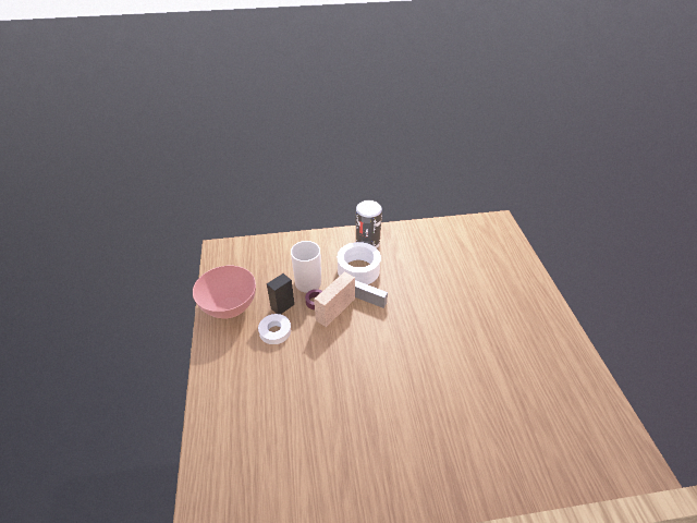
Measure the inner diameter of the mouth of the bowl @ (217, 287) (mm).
137
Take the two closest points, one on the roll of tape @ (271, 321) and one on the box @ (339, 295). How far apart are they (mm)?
59
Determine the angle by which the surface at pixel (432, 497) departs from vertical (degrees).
90
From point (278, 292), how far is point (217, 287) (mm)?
173
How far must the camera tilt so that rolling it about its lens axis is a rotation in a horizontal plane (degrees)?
45
